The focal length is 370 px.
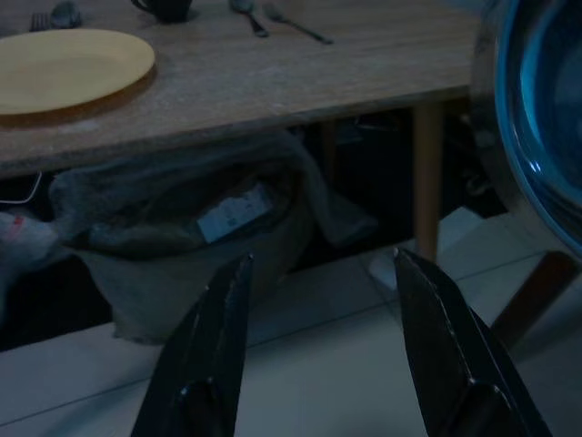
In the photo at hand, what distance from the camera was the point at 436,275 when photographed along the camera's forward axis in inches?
3.49

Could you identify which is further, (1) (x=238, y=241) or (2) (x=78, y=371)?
(2) (x=78, y=371)

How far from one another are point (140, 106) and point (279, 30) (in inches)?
11.83

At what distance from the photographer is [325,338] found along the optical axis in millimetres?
922

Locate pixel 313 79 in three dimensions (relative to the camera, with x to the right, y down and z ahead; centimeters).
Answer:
(2.5, -15.4, 41.7)

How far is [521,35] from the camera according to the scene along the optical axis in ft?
0.598

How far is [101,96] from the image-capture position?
35.8 centimetres

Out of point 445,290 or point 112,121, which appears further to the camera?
point 112,121

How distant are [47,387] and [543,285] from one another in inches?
40.21

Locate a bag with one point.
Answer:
[183, 228]

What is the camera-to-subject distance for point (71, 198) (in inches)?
26.18

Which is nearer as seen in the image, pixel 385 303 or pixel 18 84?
pixel 18 84

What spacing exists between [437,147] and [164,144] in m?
0.427

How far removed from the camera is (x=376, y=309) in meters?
0.987

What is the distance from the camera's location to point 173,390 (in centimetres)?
6.4

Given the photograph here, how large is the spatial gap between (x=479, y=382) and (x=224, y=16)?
67.2 centimetres

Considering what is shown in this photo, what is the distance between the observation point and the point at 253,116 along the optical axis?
1.134 feet

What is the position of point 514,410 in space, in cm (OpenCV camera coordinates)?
(3.7, 3.2, 6.0)
